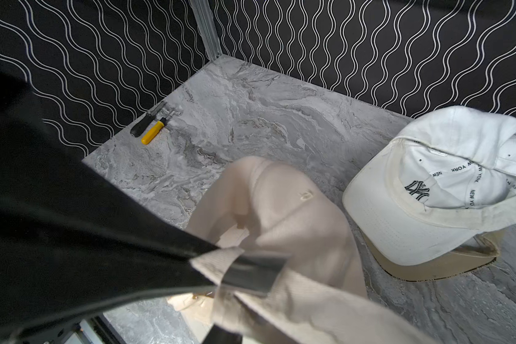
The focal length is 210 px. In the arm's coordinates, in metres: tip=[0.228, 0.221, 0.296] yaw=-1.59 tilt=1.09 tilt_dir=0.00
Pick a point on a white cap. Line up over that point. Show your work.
White cap: at (457, 180)
Spot straight below the gripper: (292, 329)
Offset right in the picture ≈ 0.263 m
Offset up in the picture ≈ 0.179 m
Picture right, in the arm's axes = (cos(yaw), sin(yaw)) = (cos(-1.59), sin(-1.59)) = (-0.019, -1.000)
Picture up, in the arm's axes = (-sin(yaw), cos(yaw)) = (1.000, -0.019)
Move = offset right × picture right + offset up × picture up = 0.263 × (-0.019, -1.000) + 0.179 × (1.000, -0.019) = (0.174, -0.266) m
Target = tip + move = (0.228, 0.221) + (0.174, -0.266) = (0.402, -0.045) m
Length of the move = √(0.174² + (-0.266)²) = 0.318 m
Lined up before moving (within 0.02 m)? 0.318 ≥ 0.02, so no
